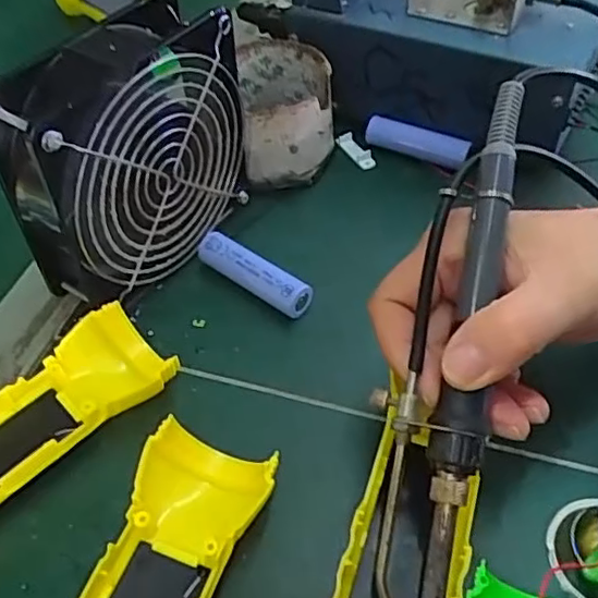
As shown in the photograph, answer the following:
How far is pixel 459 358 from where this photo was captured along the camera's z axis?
0.223 metres

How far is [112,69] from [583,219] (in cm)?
19.6

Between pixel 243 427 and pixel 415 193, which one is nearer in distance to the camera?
pixel 243 427

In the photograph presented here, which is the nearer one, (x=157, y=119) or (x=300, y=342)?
(x=157, y=119)

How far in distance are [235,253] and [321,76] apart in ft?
0.410

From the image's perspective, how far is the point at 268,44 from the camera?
40.4 centimetres

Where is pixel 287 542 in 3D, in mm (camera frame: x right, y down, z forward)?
(-5, 96, 259)

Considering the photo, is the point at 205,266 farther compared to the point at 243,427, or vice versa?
the point at 205,266

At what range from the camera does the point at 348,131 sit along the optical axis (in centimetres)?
42.4

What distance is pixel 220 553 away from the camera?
0.232 m

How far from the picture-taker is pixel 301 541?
0.260 meters

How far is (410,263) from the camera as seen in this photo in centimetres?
25.4

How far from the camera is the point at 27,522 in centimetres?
26.6

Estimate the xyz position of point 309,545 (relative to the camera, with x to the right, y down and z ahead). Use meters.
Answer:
(0.004, 0.097, 0.259)

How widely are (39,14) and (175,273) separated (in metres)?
0.479

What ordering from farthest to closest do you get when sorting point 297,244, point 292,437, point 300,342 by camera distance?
point 297,244
point 300,342
point 292,437

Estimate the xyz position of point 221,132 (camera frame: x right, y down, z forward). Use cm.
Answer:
(-3.9, -8.4, 33.1)

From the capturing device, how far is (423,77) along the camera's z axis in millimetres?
383

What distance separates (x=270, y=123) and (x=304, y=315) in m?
0.108

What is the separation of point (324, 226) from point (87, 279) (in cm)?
13.9

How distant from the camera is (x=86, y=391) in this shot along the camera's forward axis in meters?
0.293

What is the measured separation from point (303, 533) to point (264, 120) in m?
0.212

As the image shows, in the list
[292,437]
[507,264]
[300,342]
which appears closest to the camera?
[507,264]
